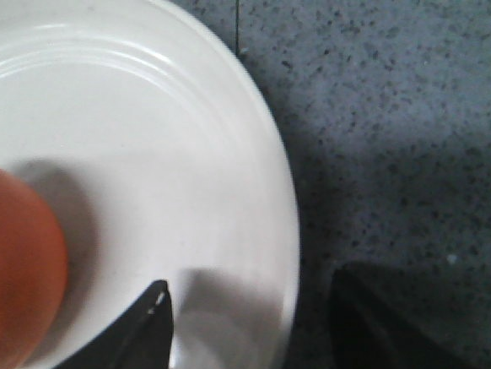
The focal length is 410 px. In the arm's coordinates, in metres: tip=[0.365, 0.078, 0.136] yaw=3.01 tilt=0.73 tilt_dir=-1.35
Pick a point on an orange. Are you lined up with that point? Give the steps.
Orange: pixel (13, 295)
Going straight down, the gripper lands at: (254, 306)
Gap right in the picture: about -0.056 m
Gap up in the picture: about 0.004 m
Picture right, in the arm's axes = (cos(yaw), sin(yaw)) = (cos(3.01), sin(3.01)) = (-0.991, 0.131)
Picture up, in the arm's axes = (-sin(yaw), cos(yaw)) = (-0.131, -0.991)
Move = gap right * picture right + gap up * picture up = -0.056 * (-0.991, 0.131) + 0.004 * (-0.131, -0.991) = (0.055, -0.011) m
Goal = tip + move = (0.365, 0.078) + (0.055, -0.011) = (0.420, 0.067) m
Distance to move = sqrt(0.055^2 + (-0.011)^2) = 0.056 m
Lined up (within 0.02 m)? 0.056 >= 0.02, so no
